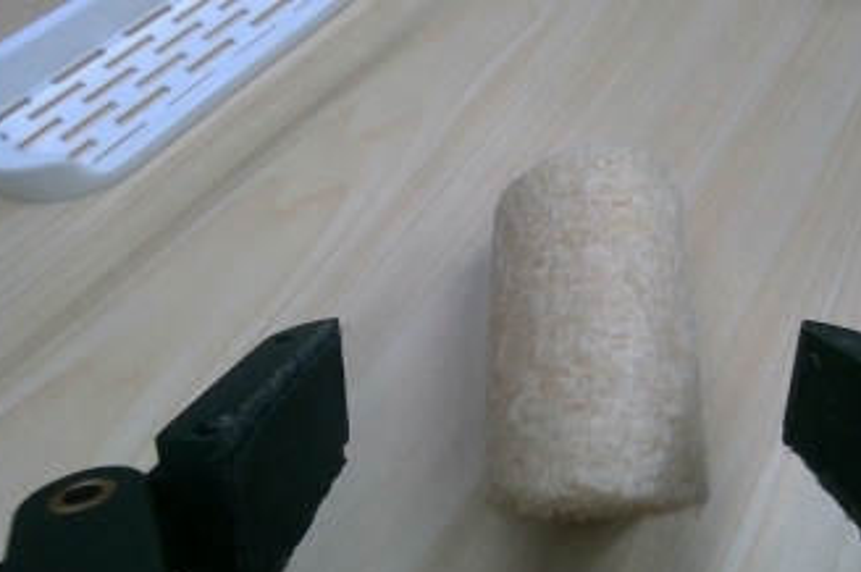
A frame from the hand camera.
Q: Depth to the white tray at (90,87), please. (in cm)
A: The depth is 20.7 centimeters.
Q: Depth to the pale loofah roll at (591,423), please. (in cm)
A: The depth is 10.5 centimeters.
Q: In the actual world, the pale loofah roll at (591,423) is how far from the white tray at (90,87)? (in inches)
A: Around 8.8 inches.
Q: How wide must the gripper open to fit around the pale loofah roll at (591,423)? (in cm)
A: I'd say 4.4 centimeters.
